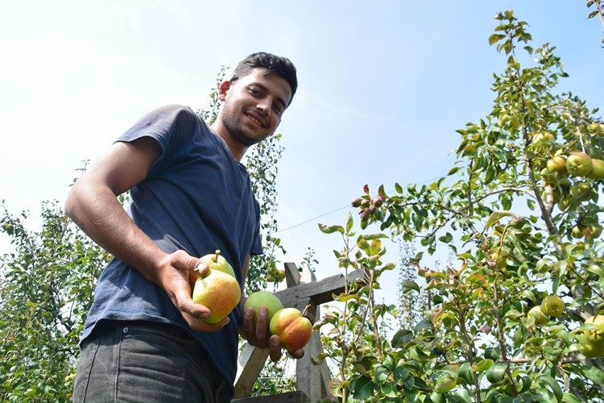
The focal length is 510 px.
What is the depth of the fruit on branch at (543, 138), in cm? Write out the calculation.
Edges: (531, 140), (555, 137)
Real size ~ 11.9 cm
Apparent size = sqrt((555 - 531)**2 + (140 - 137)**2) = 24 px
Distance = focal length * real size / apparent size = 510 * 11.9 / 24 = 252.9 cm
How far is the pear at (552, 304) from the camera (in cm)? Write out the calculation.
Edges: (540, 306), (565, 306)
Real size ~ 9.2 cm
Apparent size = 565 - 540 = 25 px
Distance = focal length * real size / apparent size = 510 * 9.2 / 25 = 187.7 cm
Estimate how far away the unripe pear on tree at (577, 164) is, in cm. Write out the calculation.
Edges: (565, 164), (592, 164)
Real size ~ 13.0 cm
Apparent size = 592 - 565 = 27 px
Distance = focal length * real size / apparent size = 510 * 13.0 / 27 = 245.6 cm
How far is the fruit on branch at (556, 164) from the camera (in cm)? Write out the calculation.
Edges: (546, 164), (565, 164)
Real size ~ 9.7 cm
Apparent size = 565 - 546 = 19 px
Distance = focal length * real size / apparent size = 510 * 9.7 / 19 = 260.4 cm
